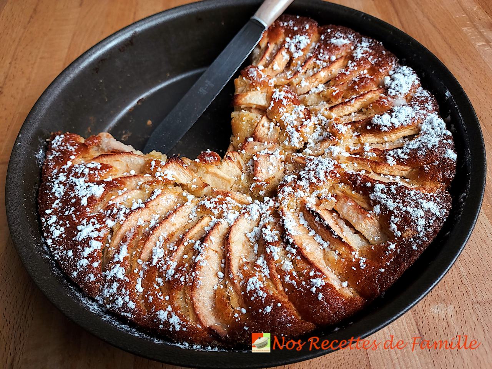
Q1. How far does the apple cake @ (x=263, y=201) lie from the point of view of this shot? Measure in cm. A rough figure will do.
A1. 30

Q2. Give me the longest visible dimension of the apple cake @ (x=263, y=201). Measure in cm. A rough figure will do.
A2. 23

